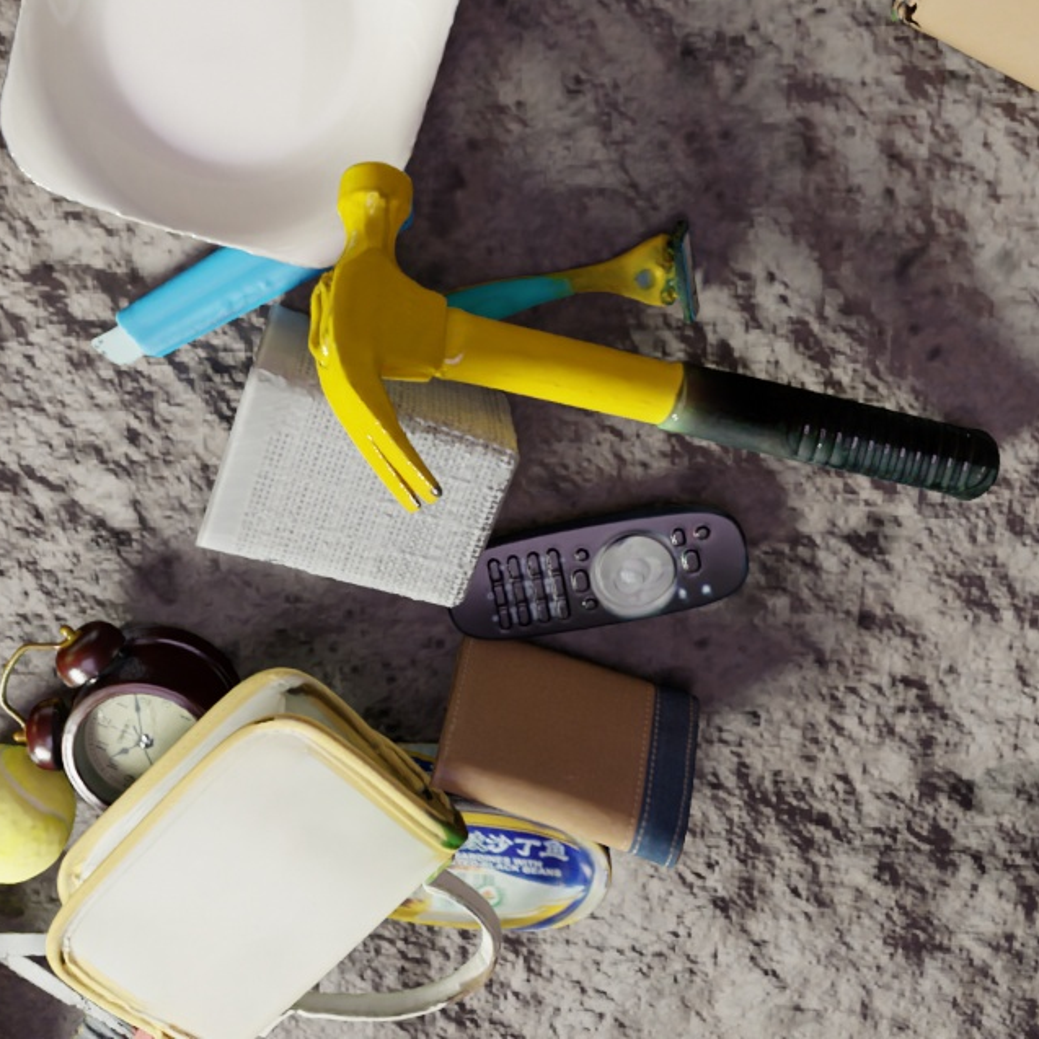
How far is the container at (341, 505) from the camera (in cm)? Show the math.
Edges: (231, 424), (497, 512)
Real size ≈ 11.9 cm
Apparent size = √((497 - 231)² + (512 - 424)²) = 280 px
Focal length ≈ 1500 px
Depth = focal length × real size / apparent size = 1500 × 11.9 / 280 = 63.8 cm
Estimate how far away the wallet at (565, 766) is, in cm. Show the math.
Edges: (445, 713), (692, 788)
Real size ≈ 11.6 cm
Apparent size = √((692 - 445)² + (788 - 713)²) = 258 px
Depth = focal length × real size / apparent size = 1500 × 11.6 / 258 = 67.4 cm
